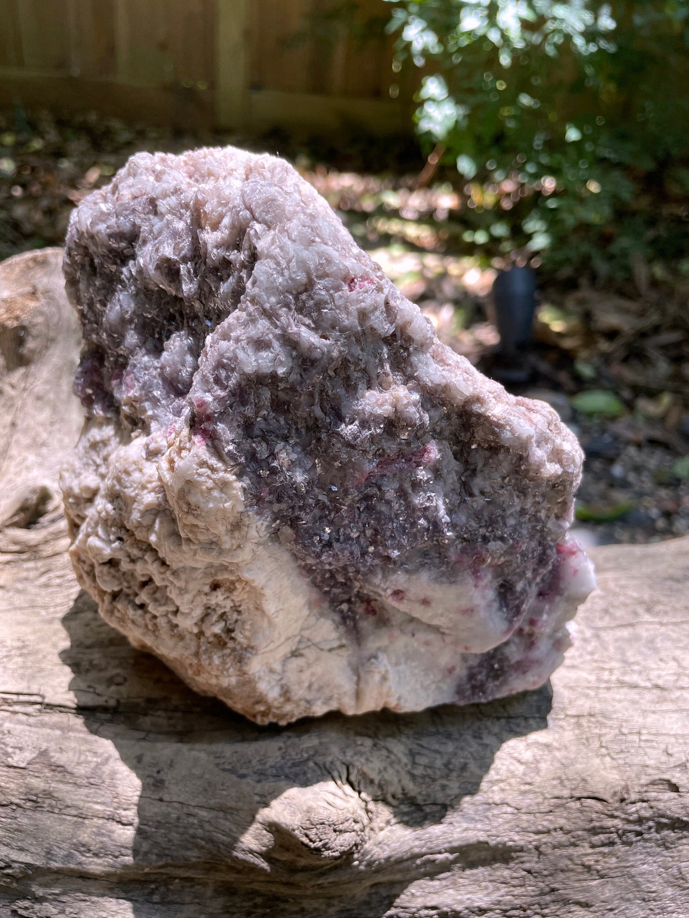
**Distance, the point at (447, 232) to the green leaf at (601, 512)?**
Straight line: 17.6 inches.

**Depth estimate for the point at (447, 232), please.**
It's 47.3 inches away.

**Depth estimate for the green leaf at (601, 512), please.**
Approximately 34.0 inches.

